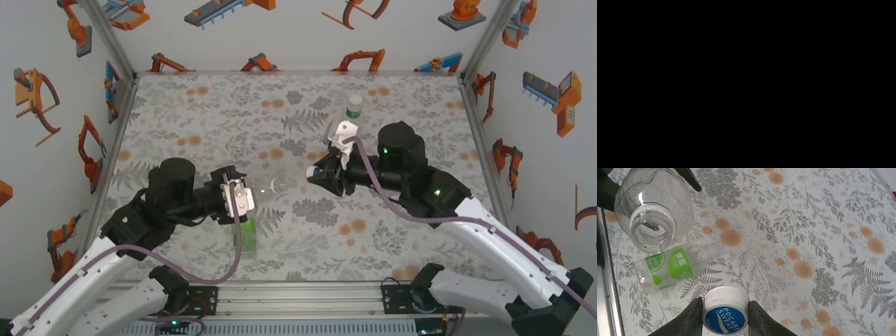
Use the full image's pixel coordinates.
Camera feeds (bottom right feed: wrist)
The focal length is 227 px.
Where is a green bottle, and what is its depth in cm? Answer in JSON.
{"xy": [665, 269], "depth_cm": 40.5}
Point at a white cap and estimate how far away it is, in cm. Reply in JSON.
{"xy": [726, 317], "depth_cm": 13.7}
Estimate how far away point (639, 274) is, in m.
0.400
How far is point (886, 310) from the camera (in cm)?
46.3
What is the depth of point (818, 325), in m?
0.441
